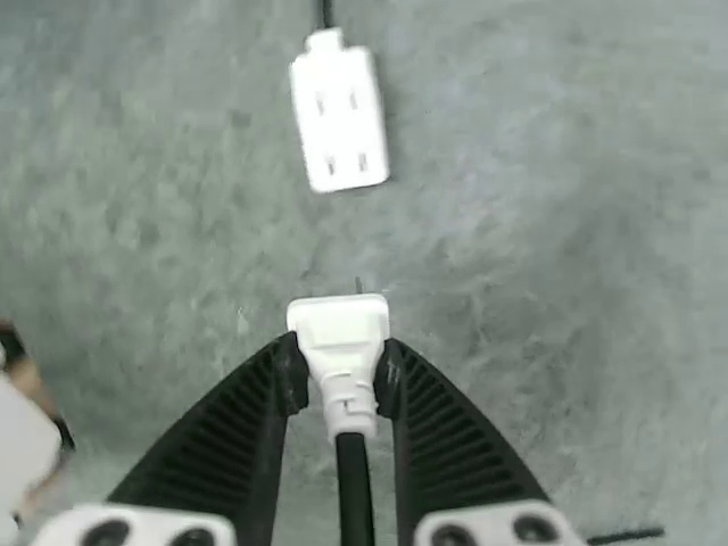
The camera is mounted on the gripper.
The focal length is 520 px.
[request] Length of the white socket block at [339, 112]? Use cm. Roughly is fine.
[reply] That's around 6 cm.
[request] The white socket block at [339, 112] less wide than 2.5 cm?
[reply] No.
[request] the depth at the plug at [338, 324]? Use cm. Roughly is fine.
[reply] Maybe 13 cm.
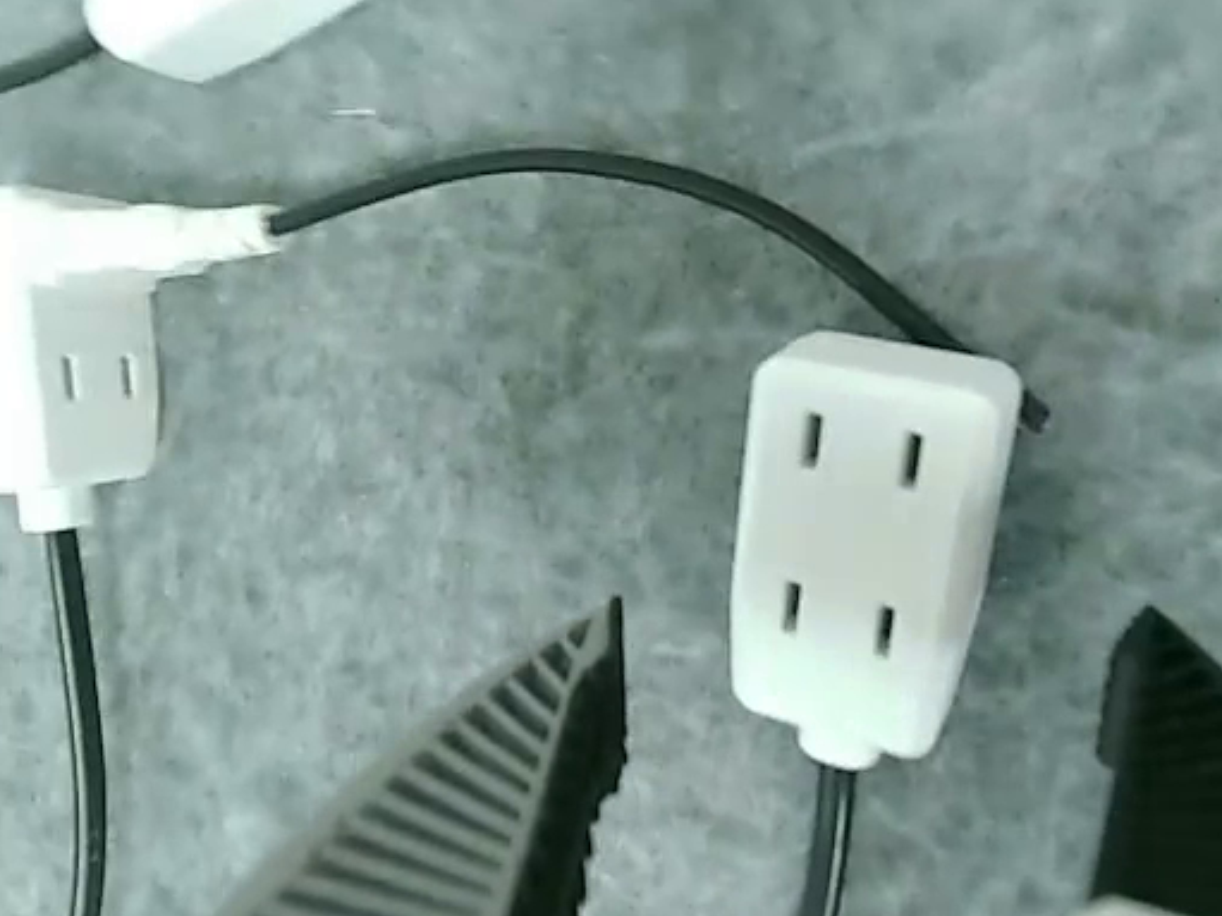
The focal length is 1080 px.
[request] Length of the four-slot socket block at [871, 556]? Use cm. Roughly is fine.
[reply] That's around 5 cm.
[request] the depth at the four-slot socket block at [871, 556]? Use cm. Roughly is fine.
[reply] Maybe 13 cm.
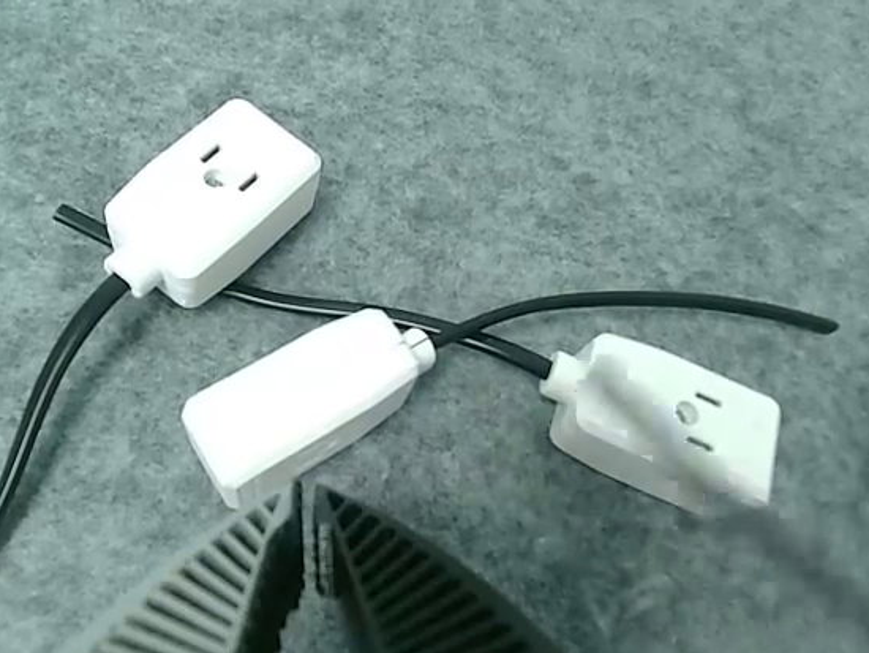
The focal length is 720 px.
[request] Length of the white block at [307, 403]? Use cm. Roughly is fine.
[reply] That's around 4 cm.
[request] the depth at the white block at [307, 403]? Use cm. Roughly is fine.
[reply] Maybe 13 cm.
